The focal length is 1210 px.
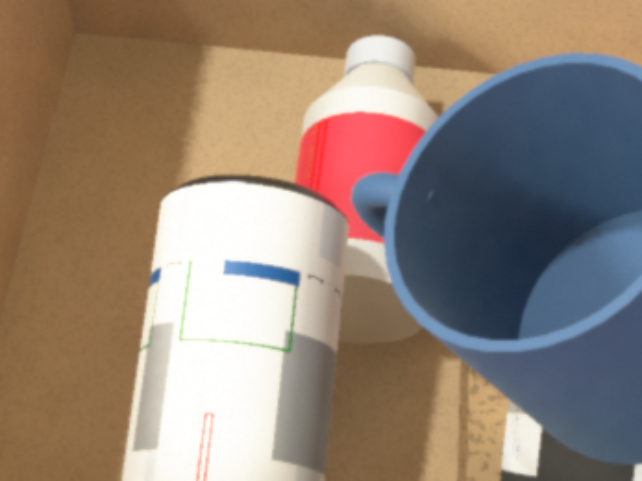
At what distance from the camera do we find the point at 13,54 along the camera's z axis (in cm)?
48.1

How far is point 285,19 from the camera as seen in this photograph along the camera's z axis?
54.4 centimetres

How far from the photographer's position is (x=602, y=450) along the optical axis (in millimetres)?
339

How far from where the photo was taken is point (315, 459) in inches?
15.09

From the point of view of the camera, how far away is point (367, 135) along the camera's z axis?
1.544 ft

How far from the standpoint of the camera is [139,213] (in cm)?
52.1
